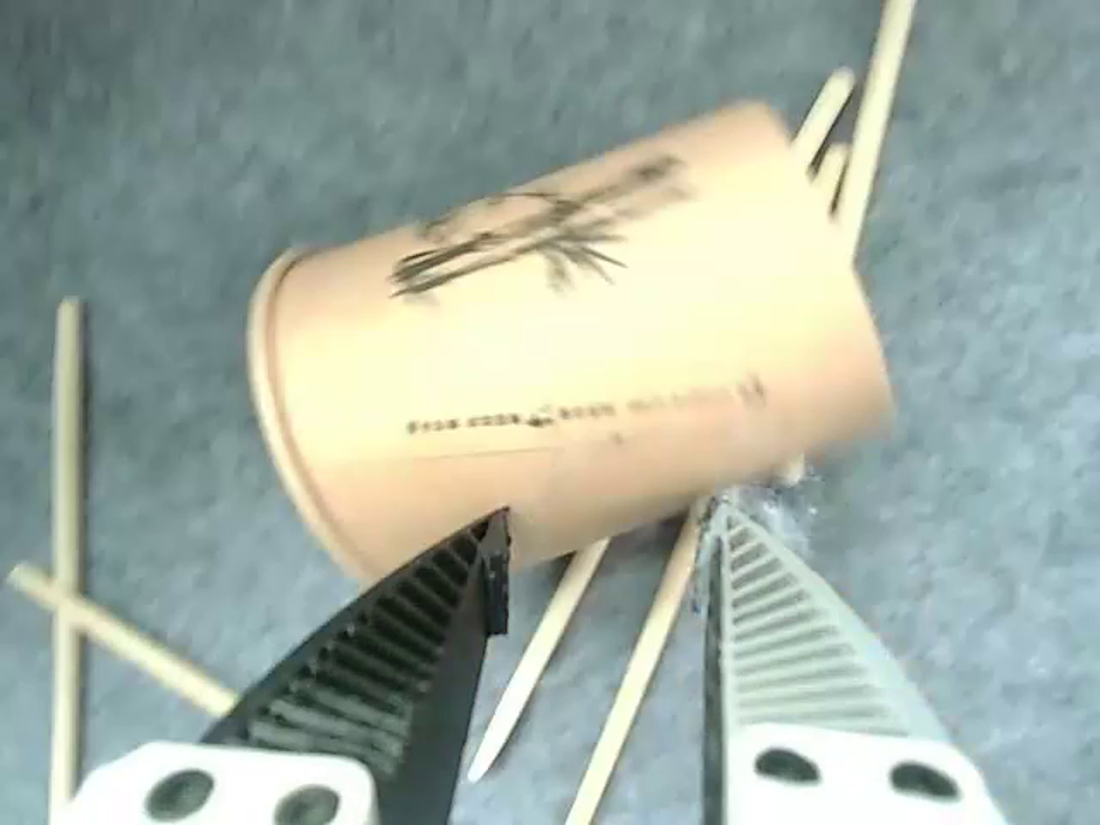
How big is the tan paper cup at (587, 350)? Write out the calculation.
Actual span ≈ 10.5 cm
Edges: (274, 455), (848, 263)
Span in the image = √((848 - 274)² + (455 - 263)²) = 605 px
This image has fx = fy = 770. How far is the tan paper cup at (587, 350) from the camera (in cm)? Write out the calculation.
Depth = focal length × actual span / span in the image = 770 × 10.5 / 605 = 13.4 cm
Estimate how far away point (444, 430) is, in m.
0.14
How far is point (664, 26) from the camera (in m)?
0.16
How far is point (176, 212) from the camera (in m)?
0.18
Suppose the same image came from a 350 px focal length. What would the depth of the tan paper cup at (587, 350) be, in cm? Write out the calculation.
Depth = focal length × actual span / span in the image = 350 × 10.5 / 605 = 6.1 cm
